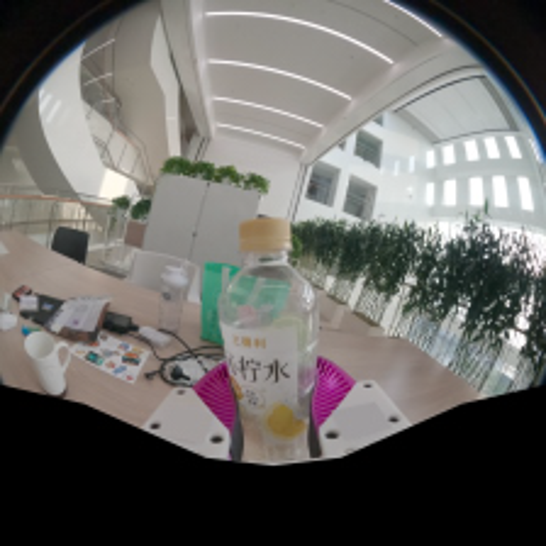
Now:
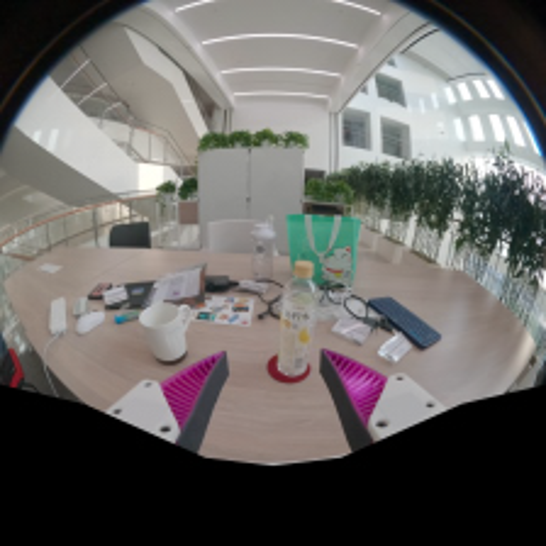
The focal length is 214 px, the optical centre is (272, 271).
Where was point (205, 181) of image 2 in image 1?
[158, 206]
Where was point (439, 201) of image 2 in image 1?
[393, 264]
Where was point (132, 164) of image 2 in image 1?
[101, 167]
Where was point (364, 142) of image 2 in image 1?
[327, 198]
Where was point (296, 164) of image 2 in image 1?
[250, 208]
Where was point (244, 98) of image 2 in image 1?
[225, 131]
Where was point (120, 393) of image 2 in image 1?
out of view
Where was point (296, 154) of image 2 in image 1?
[252, 198]
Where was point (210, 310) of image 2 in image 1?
[100, 353]
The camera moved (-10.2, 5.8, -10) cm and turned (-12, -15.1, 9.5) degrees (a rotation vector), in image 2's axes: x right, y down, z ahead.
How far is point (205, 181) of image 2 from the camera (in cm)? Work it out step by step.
Same point in image 1: (158, 206)
Lens distortion: too large to triangulate
Depth ≈ 289.5 cm
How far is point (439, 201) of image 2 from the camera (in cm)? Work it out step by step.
Same point in image 1: (393, 264)
Lens distortion: too large to triangulate
Depth ≈ 206.9 cm
